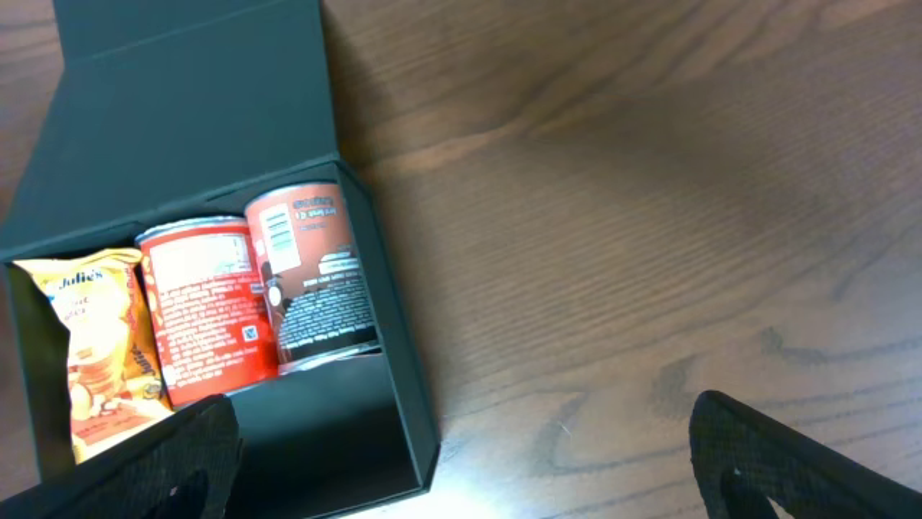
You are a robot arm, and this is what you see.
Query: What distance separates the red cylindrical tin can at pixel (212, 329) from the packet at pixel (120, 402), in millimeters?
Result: About 60 millimeters.
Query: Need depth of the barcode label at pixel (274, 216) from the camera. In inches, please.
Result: About 10.3 inches.
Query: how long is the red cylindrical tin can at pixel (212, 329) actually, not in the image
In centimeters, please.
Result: About 9.8 centimeters.
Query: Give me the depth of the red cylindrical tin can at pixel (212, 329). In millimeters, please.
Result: About 258 millimeters.
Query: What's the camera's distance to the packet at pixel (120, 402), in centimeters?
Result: About 24.8 centimeters.
